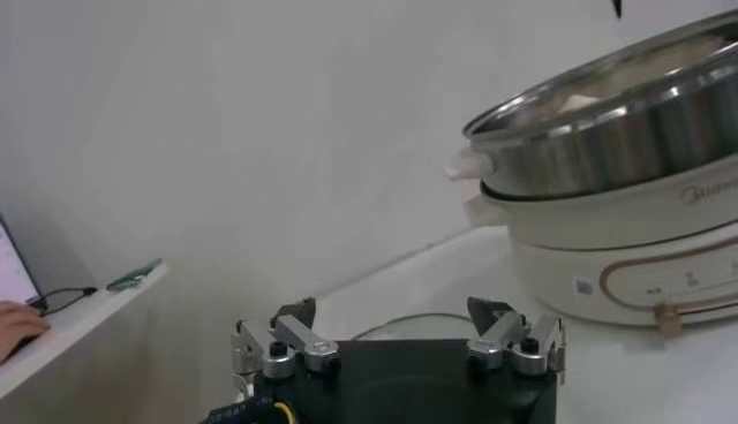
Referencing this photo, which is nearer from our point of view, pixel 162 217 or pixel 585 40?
pixel 585 40

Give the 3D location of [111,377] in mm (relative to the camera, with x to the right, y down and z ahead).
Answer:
(-574, 355, 822)

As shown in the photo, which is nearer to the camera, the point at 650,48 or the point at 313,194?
the point at 650,48

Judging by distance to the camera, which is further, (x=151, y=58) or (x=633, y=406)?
(x=151, y=58)

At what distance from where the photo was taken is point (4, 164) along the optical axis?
699 millimetres

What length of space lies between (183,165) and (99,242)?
0.784 ft

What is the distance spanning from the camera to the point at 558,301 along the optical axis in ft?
1.28

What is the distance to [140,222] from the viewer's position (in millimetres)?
734

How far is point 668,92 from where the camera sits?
0.26 meters

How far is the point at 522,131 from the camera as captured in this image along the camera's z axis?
0.33 meters

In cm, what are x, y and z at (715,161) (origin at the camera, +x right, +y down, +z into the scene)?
(24.7, -3.9, 27.0)

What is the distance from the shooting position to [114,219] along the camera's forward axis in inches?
28.77

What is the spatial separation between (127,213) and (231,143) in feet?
0.82

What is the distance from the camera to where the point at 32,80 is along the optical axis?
664mm

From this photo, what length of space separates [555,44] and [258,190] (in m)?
0.60

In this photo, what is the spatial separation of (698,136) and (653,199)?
52mm

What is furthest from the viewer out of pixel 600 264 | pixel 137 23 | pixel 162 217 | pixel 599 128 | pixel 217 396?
pixel 217 396

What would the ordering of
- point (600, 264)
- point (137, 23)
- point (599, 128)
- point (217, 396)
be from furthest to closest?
point (217, 396)
point (137, 23)
point (600, 264)
point (599, 128)

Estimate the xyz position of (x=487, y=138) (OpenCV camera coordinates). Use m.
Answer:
(0.112, -0.075, 0.369)

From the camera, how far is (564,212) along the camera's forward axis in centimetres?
33.4

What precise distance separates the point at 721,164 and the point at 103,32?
85.8 centimetres

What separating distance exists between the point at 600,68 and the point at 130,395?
108.1 cm

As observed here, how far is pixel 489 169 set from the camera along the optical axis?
386mm
